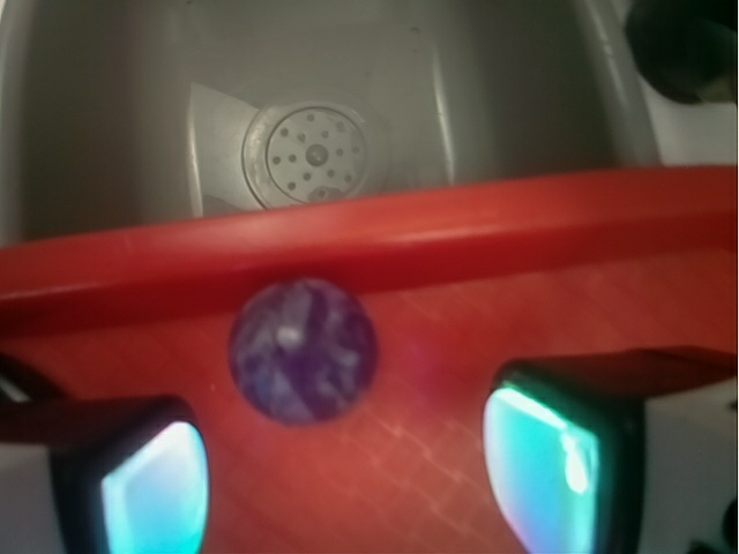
<question>Depth comparison between the spot at pixel 687,331 and the spot at pixel 345,85: which is farther?</question>
<answer>spot at pixel 345,85</answer>
<question>Let me check the distance from the spot at pixel 295,178 to the spot at pixel 687,331. Measure in meters.</question>
<answer>0.132</answer>
<question>Who's closer to the camera, the spot at pixel 295,178 or the spot at pixel 40,217?</question>
<answer>spot at pixel 40,217</answer>
<question>Work out which of the spot at pixel 37,184 and the spot at pixel 158,271 is closer to the camera.</question>
<answer>spot at pixel 158,271</answer>
